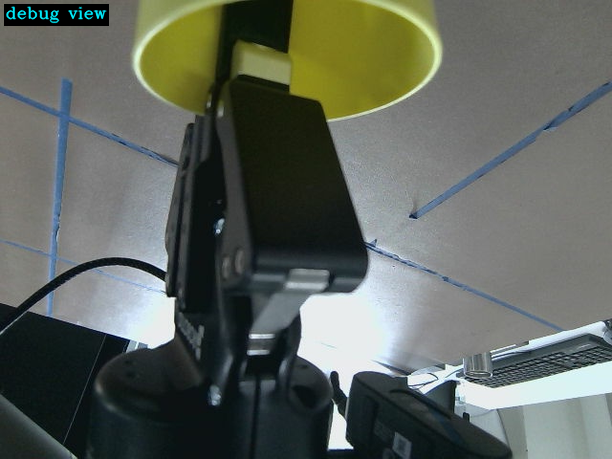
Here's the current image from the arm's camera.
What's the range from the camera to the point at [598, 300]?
64.6 cm

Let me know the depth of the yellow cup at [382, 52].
14.8 cm

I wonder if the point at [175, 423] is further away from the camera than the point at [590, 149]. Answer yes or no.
no

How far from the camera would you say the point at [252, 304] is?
13.5 cm

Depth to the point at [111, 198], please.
59.4 cm

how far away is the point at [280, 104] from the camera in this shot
12.5 cm

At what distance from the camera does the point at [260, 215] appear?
11.9 cm

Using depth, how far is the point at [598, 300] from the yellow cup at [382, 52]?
66.0 cm

